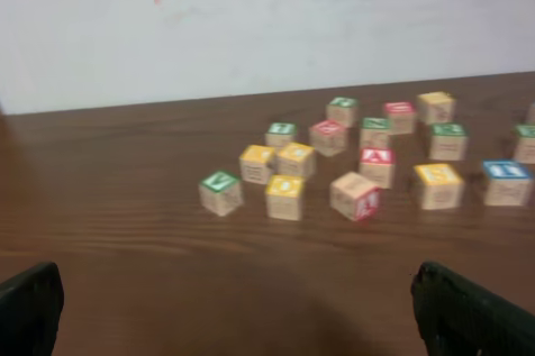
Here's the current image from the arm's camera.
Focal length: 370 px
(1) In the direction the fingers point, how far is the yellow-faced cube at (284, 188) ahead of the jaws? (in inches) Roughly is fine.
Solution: 9 in.
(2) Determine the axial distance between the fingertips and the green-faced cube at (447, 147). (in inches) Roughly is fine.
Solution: 11 in.
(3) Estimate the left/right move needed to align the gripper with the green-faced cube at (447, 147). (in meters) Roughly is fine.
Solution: 0.23 m right.
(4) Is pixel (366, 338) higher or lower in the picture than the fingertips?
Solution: Lower.
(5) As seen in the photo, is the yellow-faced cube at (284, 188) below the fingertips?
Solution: No.
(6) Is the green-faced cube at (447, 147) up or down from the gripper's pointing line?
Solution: Down.
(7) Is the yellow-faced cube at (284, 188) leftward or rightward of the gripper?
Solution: Right.
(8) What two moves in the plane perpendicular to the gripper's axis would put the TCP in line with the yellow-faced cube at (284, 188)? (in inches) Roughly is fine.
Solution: 2 in right; 4 in down.
